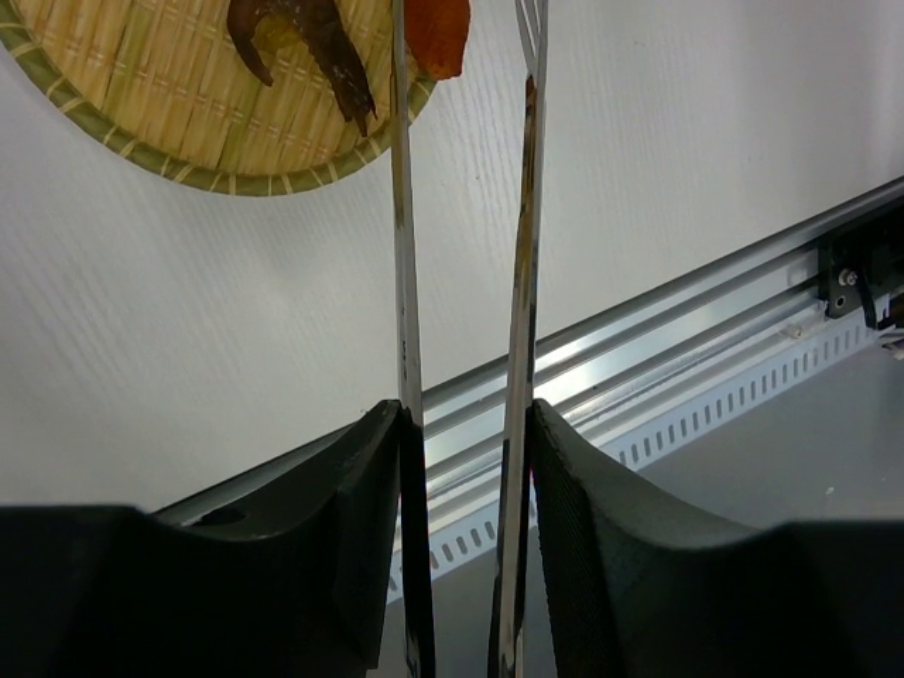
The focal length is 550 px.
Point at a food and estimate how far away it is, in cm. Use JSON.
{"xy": [438, 24], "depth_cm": 22.7}
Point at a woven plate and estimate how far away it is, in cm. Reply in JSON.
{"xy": [149, 74], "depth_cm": 21.8}
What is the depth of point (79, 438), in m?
0.272
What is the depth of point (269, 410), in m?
0.301
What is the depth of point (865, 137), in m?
0.378
